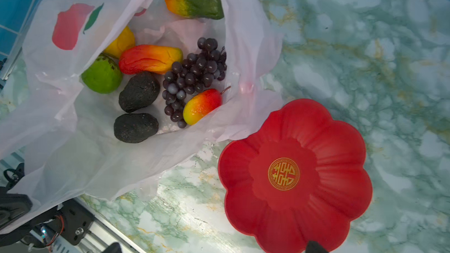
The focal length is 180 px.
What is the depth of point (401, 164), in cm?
34.8
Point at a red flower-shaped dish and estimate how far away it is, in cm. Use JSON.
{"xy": [294, 177], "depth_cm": 36.2}
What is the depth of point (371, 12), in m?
0.348
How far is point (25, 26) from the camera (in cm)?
45.1
